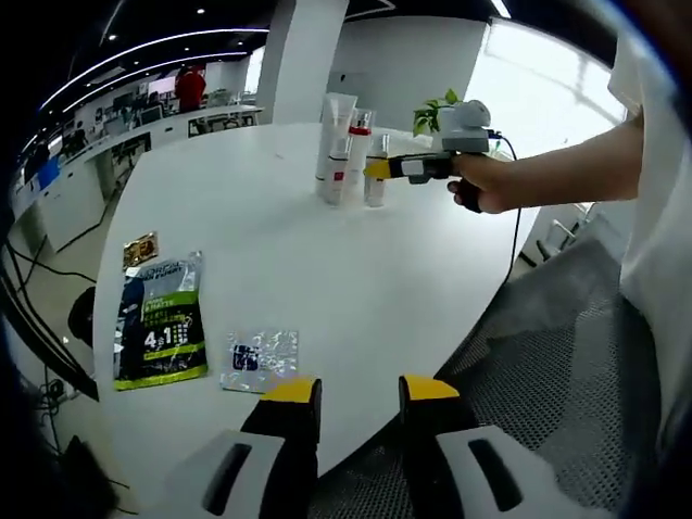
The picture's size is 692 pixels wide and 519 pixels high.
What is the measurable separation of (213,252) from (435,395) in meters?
0.275

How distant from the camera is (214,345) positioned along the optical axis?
168 millimetres

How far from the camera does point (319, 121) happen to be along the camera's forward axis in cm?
267.9

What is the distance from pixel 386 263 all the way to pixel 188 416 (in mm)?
272

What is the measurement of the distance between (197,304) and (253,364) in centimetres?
8.7

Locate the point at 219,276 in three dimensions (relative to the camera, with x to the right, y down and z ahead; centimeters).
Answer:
(-14.0, 1.7, 22.8)

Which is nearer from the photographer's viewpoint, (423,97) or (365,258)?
(365,258)

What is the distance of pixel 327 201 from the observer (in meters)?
0.381

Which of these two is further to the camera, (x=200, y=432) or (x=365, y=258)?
(x=365, y=258)

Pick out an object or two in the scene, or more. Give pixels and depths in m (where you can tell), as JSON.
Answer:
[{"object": "small gold packet", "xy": [139, 249]}, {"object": "potted plant", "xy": [436, 110]}, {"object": "small clear packet", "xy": [261, 358]}, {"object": "mesh chair", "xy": [542, 410]}, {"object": "white round table", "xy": [326, 271], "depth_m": 0.260}, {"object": "green sachet", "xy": [162, 330]}]

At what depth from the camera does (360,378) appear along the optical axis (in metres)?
0.172

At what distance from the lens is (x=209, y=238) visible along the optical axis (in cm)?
27.1

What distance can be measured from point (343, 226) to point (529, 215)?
80.0 cm

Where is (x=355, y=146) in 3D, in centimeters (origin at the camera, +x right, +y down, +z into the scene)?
(1.4, -18.8, 34.6)

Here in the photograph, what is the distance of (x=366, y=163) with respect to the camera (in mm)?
331

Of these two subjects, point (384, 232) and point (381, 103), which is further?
point (381, 103)

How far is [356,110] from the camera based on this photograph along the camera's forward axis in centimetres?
32.8

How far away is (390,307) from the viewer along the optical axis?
0.235 m
